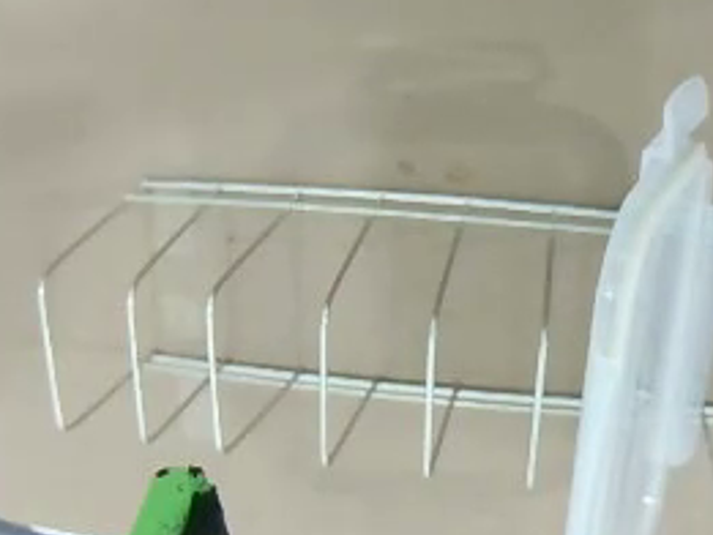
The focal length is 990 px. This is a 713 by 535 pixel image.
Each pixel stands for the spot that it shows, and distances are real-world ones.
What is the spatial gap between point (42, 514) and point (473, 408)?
0.880ft

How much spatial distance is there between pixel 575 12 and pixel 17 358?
0.335m

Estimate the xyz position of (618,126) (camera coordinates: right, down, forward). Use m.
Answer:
(0.105, -0.057, 0.388)

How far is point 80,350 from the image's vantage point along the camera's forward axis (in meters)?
0.499

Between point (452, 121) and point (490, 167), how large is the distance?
25mm

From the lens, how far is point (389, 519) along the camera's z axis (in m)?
0.484

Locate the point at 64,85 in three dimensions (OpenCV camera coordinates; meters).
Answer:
(-0.140, -0.084, 0.452)

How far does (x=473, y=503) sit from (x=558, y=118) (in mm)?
191

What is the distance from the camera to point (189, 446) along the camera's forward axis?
50.0 centimetres

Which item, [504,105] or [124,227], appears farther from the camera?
[124,227]

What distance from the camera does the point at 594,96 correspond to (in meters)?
0.387

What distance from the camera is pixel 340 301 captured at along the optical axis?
0.449m

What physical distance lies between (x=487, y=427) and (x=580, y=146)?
5.48 inches

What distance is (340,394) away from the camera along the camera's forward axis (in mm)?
465

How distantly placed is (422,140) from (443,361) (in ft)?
0.332

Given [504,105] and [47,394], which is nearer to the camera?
[504,105]

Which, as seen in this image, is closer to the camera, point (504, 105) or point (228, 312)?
point (504, 105)

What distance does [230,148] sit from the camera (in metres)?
0.439

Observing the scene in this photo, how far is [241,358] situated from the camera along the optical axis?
0.475m

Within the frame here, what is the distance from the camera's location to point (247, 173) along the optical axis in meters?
0.441

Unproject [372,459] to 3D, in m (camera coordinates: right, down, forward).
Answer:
(0.006, 0.092, 0.473)
